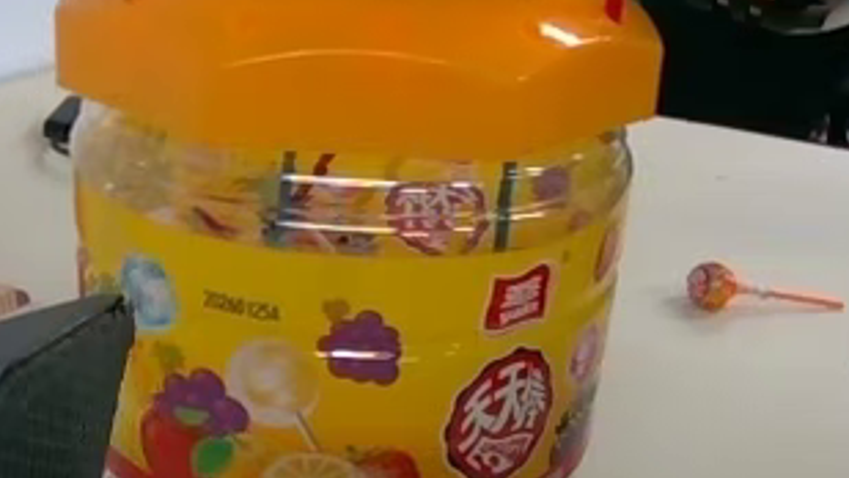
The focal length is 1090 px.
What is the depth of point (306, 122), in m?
0.206
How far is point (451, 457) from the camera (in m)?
0.241
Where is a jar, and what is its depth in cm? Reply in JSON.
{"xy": [353, 160], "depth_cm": 20.9}
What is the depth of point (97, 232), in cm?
23.8
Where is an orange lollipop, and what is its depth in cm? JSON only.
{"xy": [712, 284], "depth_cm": 51.4}
